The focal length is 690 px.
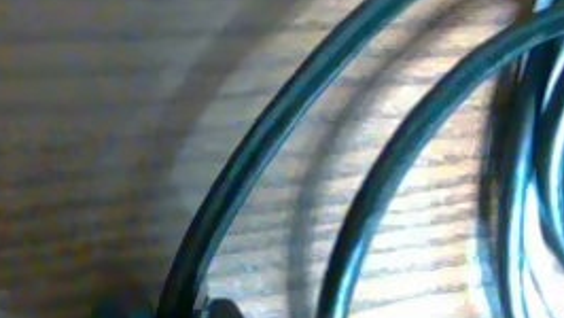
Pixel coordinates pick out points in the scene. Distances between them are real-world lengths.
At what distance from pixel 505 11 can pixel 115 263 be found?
3.07 inches

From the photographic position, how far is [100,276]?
9.5 centimetres

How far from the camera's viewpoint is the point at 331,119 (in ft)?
0.36

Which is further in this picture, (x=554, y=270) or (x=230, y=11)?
(x=554, y=270)

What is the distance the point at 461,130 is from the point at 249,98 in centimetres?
4.3

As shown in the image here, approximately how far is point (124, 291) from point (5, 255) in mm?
18

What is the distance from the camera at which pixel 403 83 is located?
115mm

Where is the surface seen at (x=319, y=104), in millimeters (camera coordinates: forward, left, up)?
(107, -5, 8)

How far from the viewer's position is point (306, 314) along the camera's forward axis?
0.380 ft

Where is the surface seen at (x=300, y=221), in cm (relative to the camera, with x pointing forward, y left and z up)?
(11.1, -0.2, -1.0)

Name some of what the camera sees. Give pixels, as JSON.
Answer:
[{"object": "black cable", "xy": [270, 130]}]

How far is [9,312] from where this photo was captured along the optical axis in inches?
3.50

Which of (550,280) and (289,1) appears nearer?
(289,1)

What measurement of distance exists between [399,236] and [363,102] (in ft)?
0.08

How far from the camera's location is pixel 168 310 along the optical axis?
9.4cm

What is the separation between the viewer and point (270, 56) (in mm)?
101

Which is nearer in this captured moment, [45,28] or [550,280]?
[45,28]

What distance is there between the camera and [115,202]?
9.3cm
